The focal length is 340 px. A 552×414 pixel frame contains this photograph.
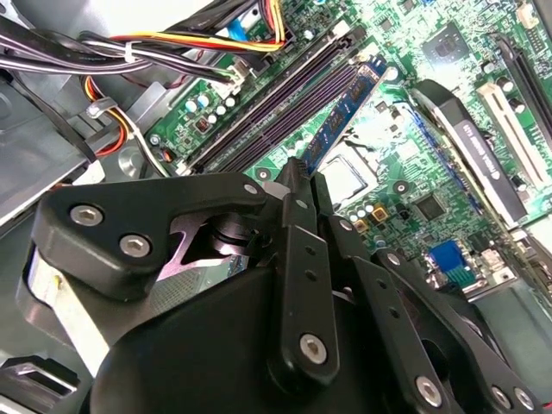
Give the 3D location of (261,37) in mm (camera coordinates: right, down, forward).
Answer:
(-8, -105, 215)

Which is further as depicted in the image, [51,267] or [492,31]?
[492,31]

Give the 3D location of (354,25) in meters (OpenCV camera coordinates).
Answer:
(0.048, -0.109, 0.207)

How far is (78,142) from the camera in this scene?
19.4 cm

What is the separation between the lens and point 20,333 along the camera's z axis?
0.665 ft

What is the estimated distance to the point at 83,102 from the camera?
0.22 metres

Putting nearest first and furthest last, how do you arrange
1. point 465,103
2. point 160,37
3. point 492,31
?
point 160,37
point 492,31
point 465,103

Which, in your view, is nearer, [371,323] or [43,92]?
[371,323]

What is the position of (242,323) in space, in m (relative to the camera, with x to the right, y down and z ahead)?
(-0.007, 0.026, 0.073)

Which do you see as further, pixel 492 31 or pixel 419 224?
pixel 419 224

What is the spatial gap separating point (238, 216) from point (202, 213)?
17 mm

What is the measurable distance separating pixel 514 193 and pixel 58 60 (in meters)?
0.24

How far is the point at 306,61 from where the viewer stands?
0.21 metres

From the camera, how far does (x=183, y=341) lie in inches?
2.52

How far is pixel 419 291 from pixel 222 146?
0.590 ft

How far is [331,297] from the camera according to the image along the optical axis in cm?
8.2

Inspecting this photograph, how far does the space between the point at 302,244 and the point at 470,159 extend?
123 millimetres

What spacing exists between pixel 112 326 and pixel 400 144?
0.23m

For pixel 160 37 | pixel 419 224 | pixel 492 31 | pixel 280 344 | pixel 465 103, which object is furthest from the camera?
pixel 419 224

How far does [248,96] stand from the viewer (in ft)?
0.76

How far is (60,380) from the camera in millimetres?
187

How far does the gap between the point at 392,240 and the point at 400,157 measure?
76mm

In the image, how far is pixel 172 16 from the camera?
22.8 cm
